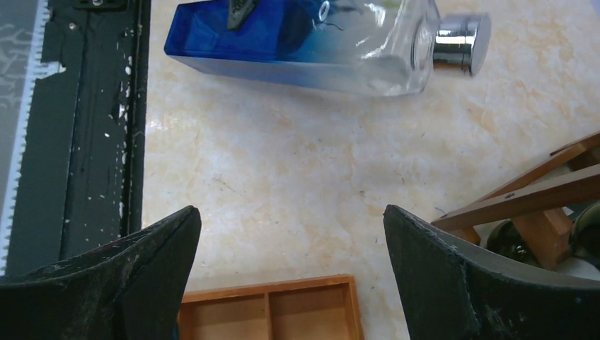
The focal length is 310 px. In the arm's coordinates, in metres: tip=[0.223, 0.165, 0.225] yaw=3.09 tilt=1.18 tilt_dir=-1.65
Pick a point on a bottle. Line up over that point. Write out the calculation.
Bottle: pixel (355, 46)
Spot straight below the gripper: (280, 247)
Gap right in the image ≈ 0.039 m
Gap up in the image ≈ 0.110 m
Image right, in the arm's axes = (cos(yaw), sin(yaw)) = (cos(3.09), sin(3.09)) = (-0.999, 0.052)
Image up, in the arm's axes = (-sin(yaw), cos(yaw)) = (-0.052, -0.999)
Move = gap right × image right + gap up × image up = 0.039 × (-0.999, 0.052) + 0.110 × (-0.052, -0.999) = (-0.045, -0.108) m
New position = tip + move = (0.223, 0.165) + (-0.045, -0.108) = (0.178, 0.057) m
Distance to move = √((-0.045)² + (-0.108)²) = 0.117 m
Lined up before moving (within 0.02 m)? 0.117 ≥ 0.02, so no
